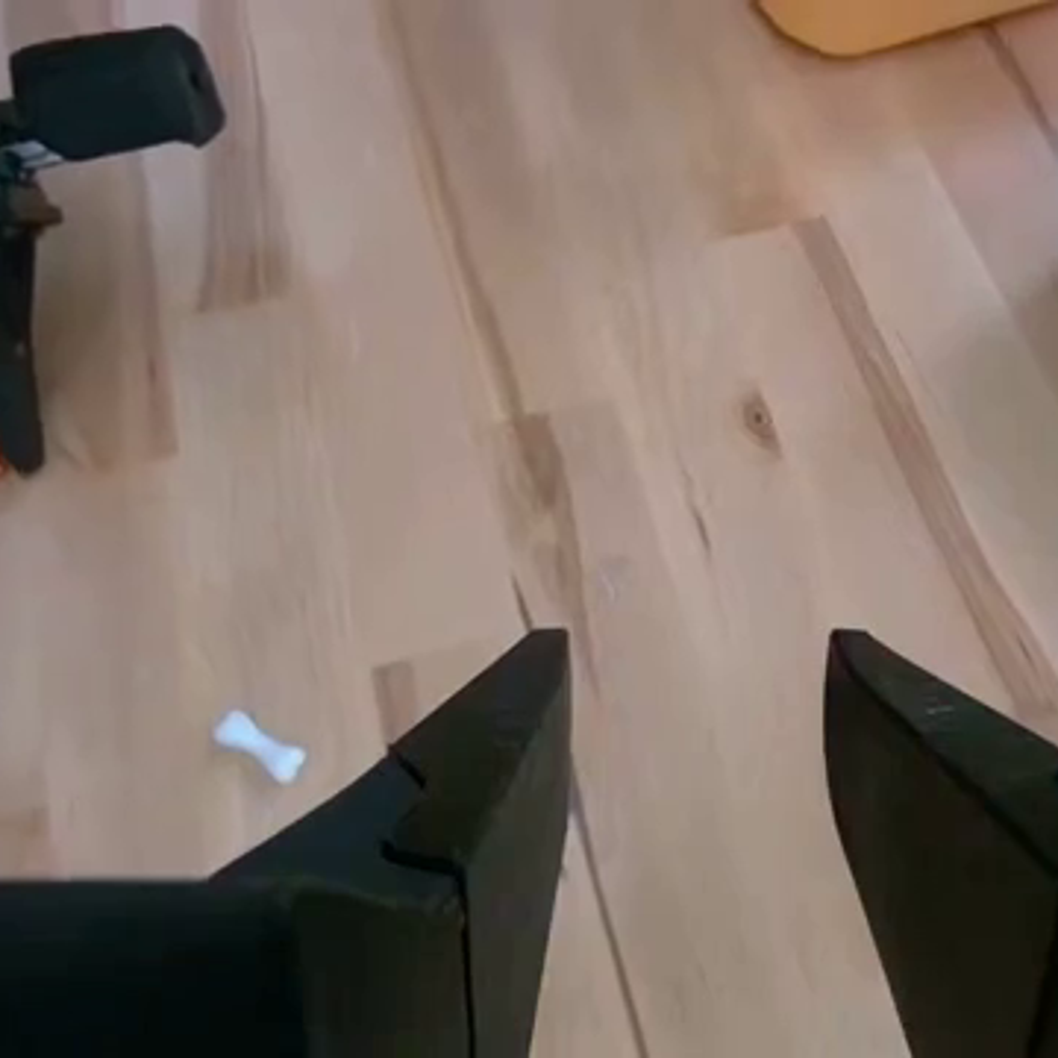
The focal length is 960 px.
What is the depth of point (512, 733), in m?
0.077
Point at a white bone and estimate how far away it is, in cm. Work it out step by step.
Position in the image: (236, 733)
Edges: (222, 722), (299, 771)
Span in the image = sqrt((299 - 222)^2 + (771 - 722)^2) = 91 px
True span: about 2.5 cm
Distance = focal length * true span / span in the image = 960 * 2.5 / 91 = 26.4 cm
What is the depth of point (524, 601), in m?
0.267
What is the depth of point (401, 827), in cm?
6.2
